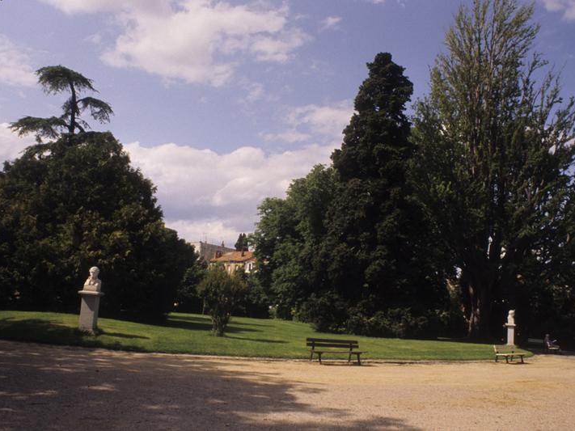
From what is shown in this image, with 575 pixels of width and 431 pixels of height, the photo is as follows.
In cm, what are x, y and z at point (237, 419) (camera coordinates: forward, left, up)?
(767, 79, -320)

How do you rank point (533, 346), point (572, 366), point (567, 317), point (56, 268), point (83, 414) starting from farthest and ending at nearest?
point (567, 317) → point (533, 346) → point (56, 268) → point (572, 366) → point (83, 414)

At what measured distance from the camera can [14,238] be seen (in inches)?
1070

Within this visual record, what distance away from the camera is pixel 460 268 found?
33.9 meters

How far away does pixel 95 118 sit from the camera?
36.6 m

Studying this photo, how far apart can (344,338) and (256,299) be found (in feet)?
105

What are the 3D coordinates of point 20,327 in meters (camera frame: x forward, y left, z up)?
(16.66, 9.04, -3.81)

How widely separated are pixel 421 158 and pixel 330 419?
89.8 ft

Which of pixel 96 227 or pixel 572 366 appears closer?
pixel 572 366

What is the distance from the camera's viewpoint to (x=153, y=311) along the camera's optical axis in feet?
96.4

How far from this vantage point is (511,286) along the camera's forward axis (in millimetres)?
32358

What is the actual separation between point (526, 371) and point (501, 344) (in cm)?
1523

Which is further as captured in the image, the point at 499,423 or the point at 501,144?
the point at 501,144

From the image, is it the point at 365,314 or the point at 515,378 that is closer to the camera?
the point at 515,378

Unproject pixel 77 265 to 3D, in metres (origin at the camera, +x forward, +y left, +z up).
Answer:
(25.98, 11.12, -2.66)

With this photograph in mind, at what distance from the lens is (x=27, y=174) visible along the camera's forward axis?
1237 inches

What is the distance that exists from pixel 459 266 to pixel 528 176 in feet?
24.2

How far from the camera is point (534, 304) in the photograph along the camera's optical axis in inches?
1511

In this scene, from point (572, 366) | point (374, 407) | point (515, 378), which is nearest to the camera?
point (374, 407)

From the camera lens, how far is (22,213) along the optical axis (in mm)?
28121

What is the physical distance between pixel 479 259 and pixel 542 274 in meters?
3.87

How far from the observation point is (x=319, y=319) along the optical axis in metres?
32.9

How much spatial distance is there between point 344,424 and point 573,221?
28.3 m
